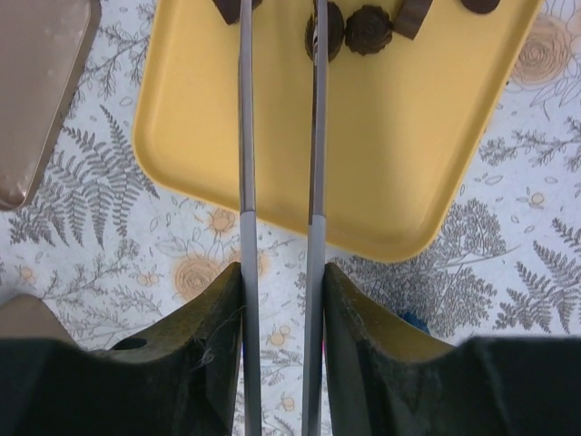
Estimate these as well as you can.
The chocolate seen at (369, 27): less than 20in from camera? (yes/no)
Yes.
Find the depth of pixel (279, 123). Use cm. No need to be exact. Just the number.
27
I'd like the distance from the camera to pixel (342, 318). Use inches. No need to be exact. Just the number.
4
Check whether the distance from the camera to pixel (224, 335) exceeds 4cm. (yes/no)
Yes.
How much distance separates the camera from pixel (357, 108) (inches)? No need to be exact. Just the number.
10
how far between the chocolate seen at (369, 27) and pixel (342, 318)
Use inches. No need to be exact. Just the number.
8
